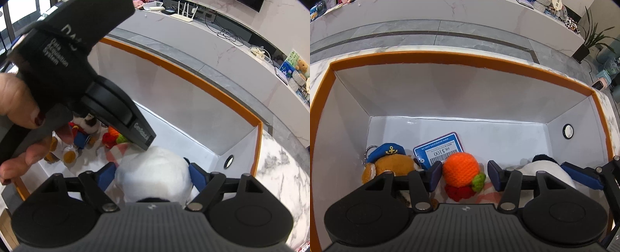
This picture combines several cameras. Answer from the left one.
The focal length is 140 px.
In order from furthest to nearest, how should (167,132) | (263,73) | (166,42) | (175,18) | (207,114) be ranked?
(166,42)
(175,18)
(263,73)
(167,132)
(207,114)

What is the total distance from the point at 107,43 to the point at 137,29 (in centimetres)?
148.9

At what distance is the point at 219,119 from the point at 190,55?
1300mm

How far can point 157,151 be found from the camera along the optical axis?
0.425 feet

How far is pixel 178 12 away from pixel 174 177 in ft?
5.334

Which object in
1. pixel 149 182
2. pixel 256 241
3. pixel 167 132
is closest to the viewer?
pixel 256 241

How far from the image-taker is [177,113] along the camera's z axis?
23.3 centimetres

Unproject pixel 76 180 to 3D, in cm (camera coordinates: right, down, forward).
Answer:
(-4.9, 2.8, 8.4)

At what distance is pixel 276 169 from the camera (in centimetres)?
26.8

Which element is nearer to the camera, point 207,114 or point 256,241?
point 256,241

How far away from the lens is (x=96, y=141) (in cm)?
22.7

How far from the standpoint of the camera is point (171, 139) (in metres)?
0.246

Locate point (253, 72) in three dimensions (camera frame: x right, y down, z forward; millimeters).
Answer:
(851, -539, 939)

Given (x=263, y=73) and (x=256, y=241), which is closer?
(x=256, y=241)

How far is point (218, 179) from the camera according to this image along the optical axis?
0.087 meters

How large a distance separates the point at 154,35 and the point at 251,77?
101.5 centimetres

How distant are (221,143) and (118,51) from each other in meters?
0.226

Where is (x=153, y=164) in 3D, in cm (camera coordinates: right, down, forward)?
(0.1, 2.3, 12.0)

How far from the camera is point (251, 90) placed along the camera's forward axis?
1.058 m

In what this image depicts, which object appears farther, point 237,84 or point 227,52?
point 237,84

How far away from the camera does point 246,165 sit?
0.466 ft

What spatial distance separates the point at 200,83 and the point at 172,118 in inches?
3.43

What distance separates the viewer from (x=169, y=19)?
3.429 feet
